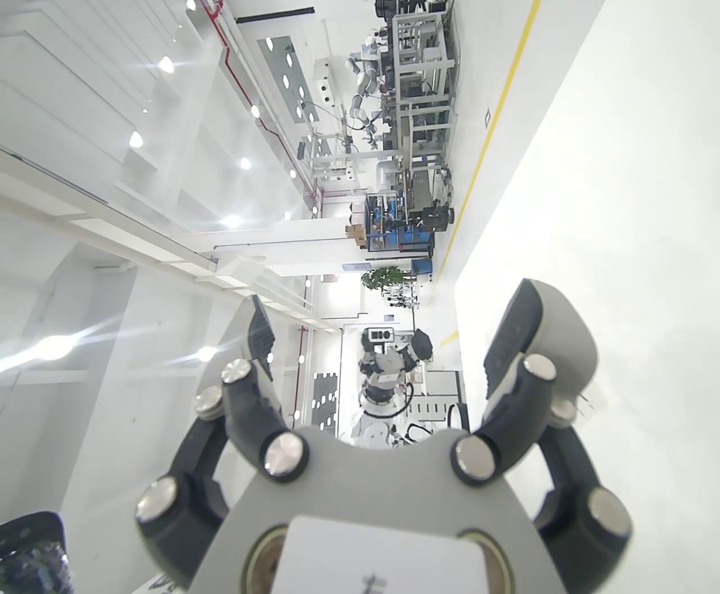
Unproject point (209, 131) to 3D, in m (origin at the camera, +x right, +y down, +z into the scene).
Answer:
(-2.909, -2.476, 4.233)

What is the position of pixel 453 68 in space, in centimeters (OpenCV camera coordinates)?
(95.7, -280.2, 335.8)

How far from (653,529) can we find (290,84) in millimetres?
6812

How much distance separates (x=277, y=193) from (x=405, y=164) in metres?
3.316

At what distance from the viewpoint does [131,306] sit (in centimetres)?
360.9

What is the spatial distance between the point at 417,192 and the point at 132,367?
16.771 ft

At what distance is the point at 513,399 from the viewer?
2.70 inches

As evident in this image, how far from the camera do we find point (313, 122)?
17.612 feet

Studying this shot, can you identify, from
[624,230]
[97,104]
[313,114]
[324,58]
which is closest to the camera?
[624,230]

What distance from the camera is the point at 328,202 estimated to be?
21.329 ft

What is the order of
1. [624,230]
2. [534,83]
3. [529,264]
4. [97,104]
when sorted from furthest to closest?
[97,104] → [534,83] → [529,264] → [624,230]

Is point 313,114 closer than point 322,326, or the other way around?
point 313,114

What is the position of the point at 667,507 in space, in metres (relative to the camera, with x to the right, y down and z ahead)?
(0.211, 0.169, 0.182)

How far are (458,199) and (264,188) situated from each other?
13.947 ft

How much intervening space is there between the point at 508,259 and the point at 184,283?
17.341 feet

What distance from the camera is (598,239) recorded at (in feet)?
0.800

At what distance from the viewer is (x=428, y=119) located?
3.874m

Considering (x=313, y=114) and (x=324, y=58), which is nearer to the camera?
(x=324, y=58)

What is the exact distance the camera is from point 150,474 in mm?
3797

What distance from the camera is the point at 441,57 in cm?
323.1

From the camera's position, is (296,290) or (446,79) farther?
(296,290)

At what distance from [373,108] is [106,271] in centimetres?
481.7

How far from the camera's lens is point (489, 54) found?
221.1cm
